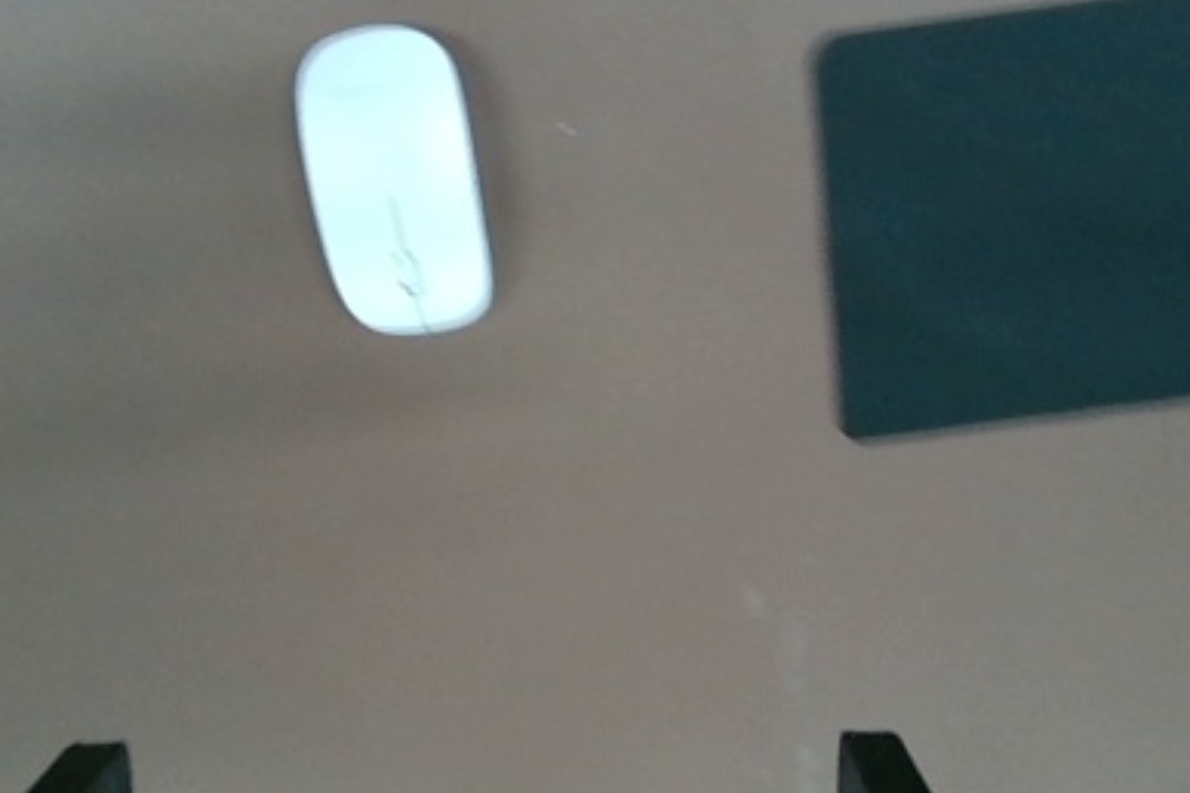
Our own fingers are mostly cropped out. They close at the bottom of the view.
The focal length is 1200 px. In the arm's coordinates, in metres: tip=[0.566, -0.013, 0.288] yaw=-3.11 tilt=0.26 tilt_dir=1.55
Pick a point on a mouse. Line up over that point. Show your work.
Mouse: pixel (382, 102)
Going straight down, the gripper lands at: (545, 200)
Error right in the image: about -0.057 m
Error up in the image: about 0.040 m
Image right, in the arm's axes = (cos(yaw), sin(yaw)) = (cos(-3.11), sin(-3.11)) = (-1.000, -0.032)
Image up, in the arm's axes = (-sin(yaw), cos(yaw)) = (0.032, -1.000)
Move = error right * image right + error up * image up = -0.057 * (-1.000, -0.032) + 0.040 * (0.032, -1.000) = (0.058, -0.038) m
Target = tip + move = (0.566, -0.013) + (0.058, -0.038) = (0.624, -0.051) m
Distance to move = sqrt(0.058^2 + (-0.038)^2) = 0.069 m
Lined up before moving (within 0.02 m)? 0.069 >= 0.02, so no
